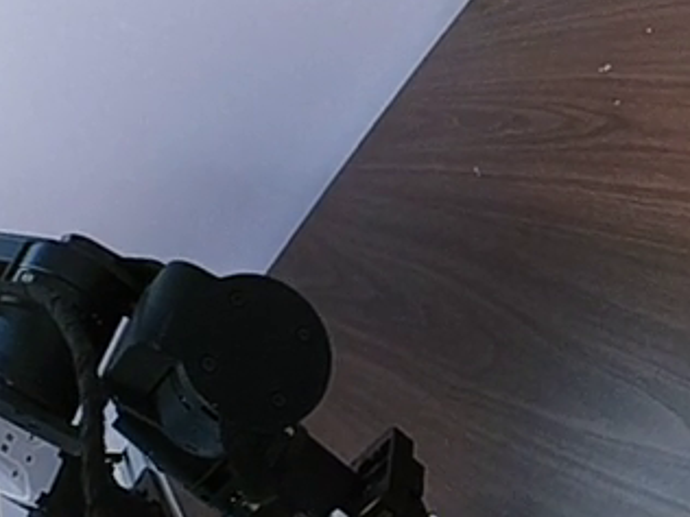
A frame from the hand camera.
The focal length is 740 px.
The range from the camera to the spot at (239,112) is 875 mm.
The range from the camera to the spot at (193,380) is 239 mm.
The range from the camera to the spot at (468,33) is 847 mm.
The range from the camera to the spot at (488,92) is 702 mm.
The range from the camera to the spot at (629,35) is 570 mm.
